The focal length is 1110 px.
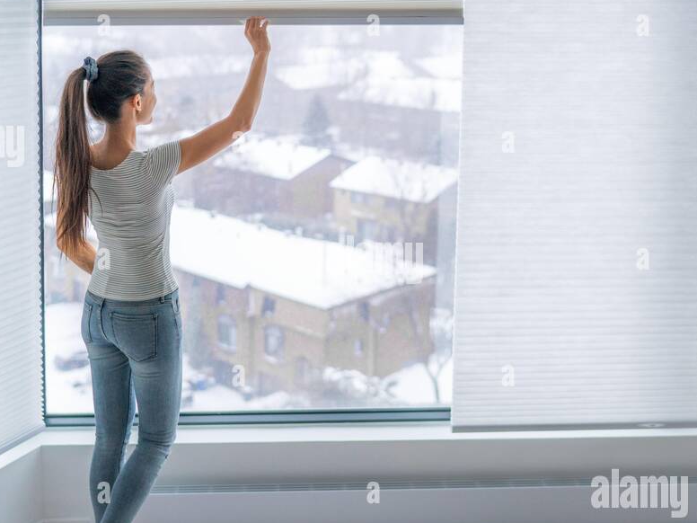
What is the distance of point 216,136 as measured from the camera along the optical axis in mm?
3199

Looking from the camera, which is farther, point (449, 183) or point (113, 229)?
point (449, 183)

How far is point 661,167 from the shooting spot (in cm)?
380

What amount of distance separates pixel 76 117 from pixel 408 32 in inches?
49.4

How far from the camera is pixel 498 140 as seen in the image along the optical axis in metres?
3.74

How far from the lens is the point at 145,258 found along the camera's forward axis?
10.6 ft

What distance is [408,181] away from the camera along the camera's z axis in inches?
157

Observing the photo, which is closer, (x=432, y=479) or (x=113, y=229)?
(x=113, y=229)

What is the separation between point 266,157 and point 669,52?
4.68ft

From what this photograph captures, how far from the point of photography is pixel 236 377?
4.06 m

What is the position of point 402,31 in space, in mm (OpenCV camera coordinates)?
(187, -789, 3843)

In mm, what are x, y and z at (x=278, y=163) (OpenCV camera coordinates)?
(-245, -347, 3950)

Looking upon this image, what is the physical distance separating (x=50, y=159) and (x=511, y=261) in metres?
1.61

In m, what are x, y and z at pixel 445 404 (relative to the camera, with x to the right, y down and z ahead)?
(0.36, 0.54, 4.13)

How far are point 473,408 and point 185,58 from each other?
1569 mm

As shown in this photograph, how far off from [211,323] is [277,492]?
653mm

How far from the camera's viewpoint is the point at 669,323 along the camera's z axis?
389 cm

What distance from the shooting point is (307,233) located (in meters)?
4.00

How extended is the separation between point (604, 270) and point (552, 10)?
90 centimetres

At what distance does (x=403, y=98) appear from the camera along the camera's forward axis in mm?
3925
